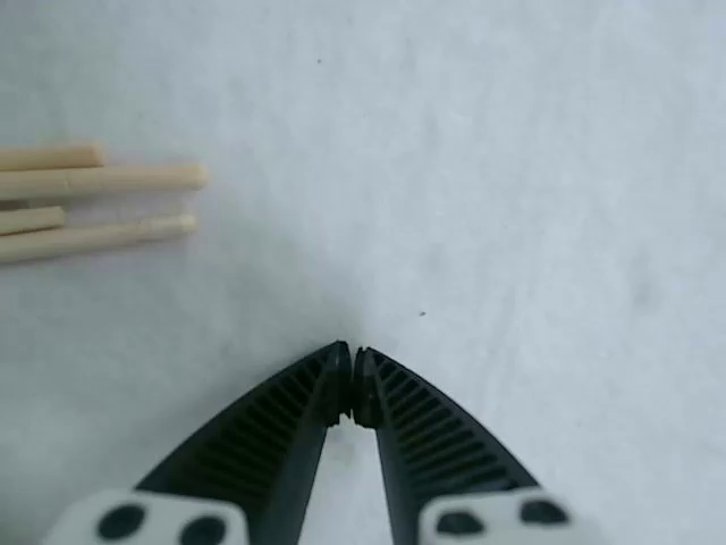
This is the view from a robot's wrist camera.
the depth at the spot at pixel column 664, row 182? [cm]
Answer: 16.3 cm
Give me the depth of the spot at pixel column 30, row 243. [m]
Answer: 0.121 m
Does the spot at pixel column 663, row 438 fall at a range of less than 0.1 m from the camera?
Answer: no
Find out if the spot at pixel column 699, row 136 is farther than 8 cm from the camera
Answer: yes
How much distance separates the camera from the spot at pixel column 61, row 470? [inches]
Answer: 5.2 in
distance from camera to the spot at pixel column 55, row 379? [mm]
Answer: 129 mm
